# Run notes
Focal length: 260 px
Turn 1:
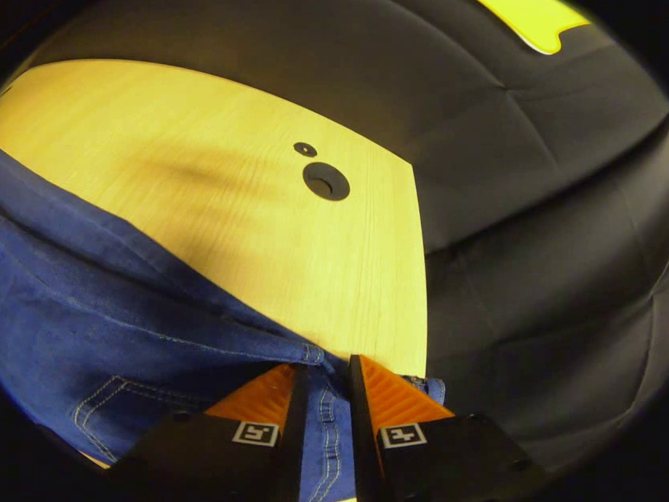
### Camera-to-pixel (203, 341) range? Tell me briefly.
Approximately 11.3 centimeters.

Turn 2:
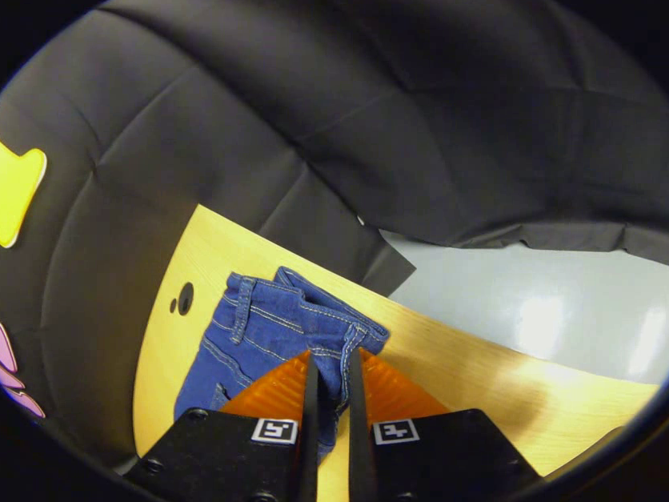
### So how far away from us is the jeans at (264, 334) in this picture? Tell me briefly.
Roughly 17.4 centimeters from the viewpoint.

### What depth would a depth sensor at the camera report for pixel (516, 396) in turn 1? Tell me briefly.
About 35.1 centimeters from the camera.

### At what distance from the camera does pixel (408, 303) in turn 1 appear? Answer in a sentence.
That's 22.2 centimeters.

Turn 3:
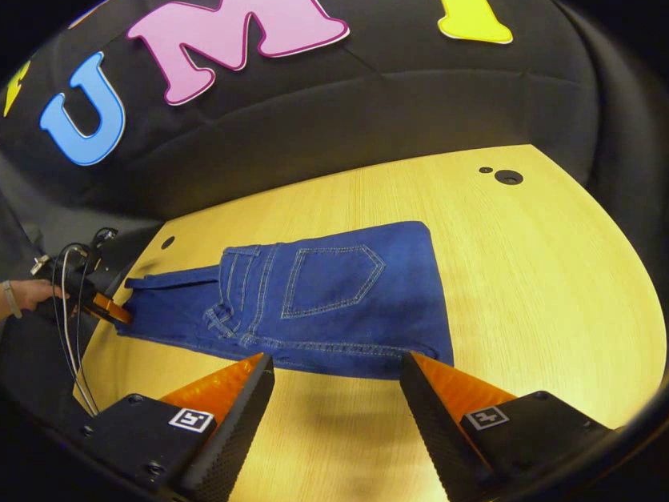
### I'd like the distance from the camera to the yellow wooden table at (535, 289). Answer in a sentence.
Its depth is about 22.4 centimeters.

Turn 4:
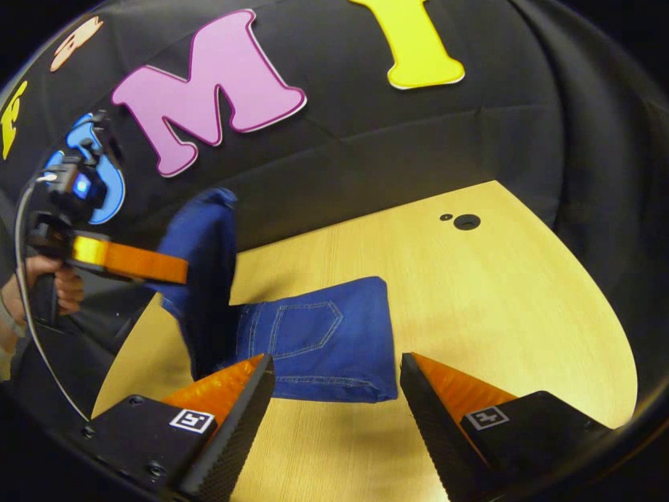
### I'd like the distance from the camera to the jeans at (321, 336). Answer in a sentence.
The camera is 34.7 centimeters from the jeans at (321, 336).

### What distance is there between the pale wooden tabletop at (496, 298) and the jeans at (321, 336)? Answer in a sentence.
I get 25.7 centimeters.

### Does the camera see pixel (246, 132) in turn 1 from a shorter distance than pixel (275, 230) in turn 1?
No

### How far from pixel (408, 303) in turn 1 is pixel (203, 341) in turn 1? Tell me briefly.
approx 17.3 centimeters

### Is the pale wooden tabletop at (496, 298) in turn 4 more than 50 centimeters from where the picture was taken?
No

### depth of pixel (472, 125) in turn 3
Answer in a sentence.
I'd estimate 40.0 centimeters.

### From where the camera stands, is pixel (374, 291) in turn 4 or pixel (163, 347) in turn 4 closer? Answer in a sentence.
Pixel (374, 291) in turn 4 is the nearer one.

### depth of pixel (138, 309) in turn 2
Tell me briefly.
Somewhere near 34.2 centimeters.

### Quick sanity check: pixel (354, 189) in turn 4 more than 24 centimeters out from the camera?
Yes

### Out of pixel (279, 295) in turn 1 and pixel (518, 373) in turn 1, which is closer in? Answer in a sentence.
Pixel (279, 295) in turn 1 is closer to the camera.

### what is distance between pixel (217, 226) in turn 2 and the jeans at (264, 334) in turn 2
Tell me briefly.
19.8 centimeters or so.

